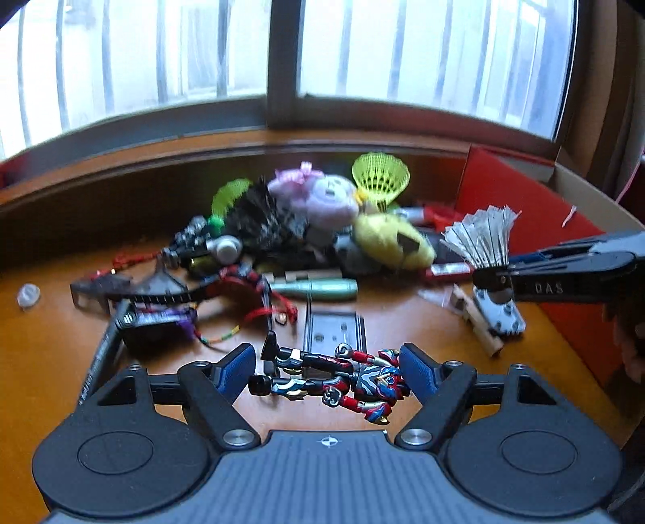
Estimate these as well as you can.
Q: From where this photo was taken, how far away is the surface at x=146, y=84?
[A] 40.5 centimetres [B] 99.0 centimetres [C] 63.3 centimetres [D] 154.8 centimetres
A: [A]
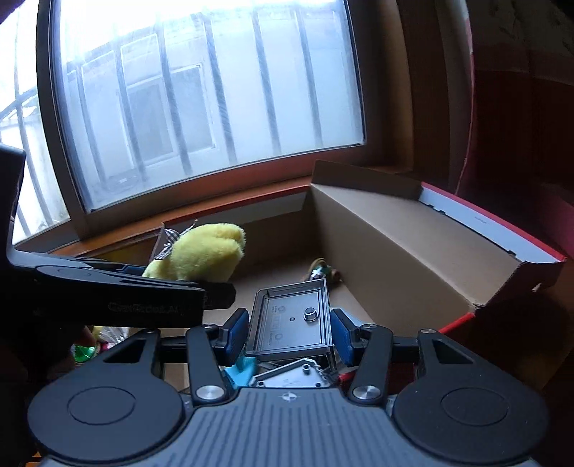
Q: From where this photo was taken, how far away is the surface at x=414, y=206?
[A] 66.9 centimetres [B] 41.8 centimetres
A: [B]
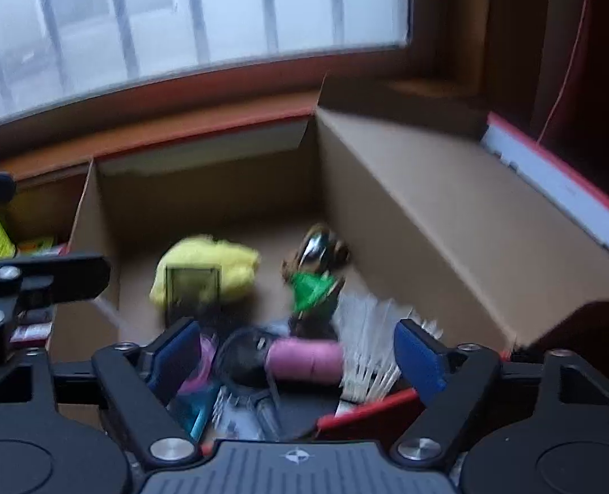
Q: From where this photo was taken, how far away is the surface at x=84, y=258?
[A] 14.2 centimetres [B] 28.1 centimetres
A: [A]
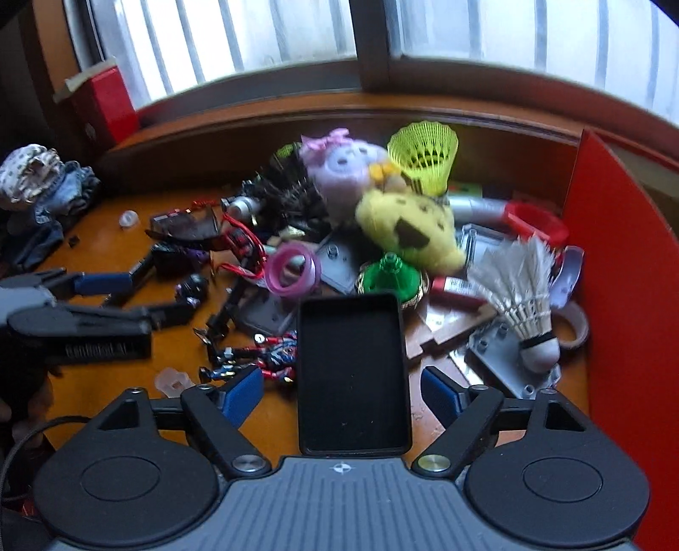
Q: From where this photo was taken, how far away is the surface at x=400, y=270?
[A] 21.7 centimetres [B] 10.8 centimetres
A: [A]
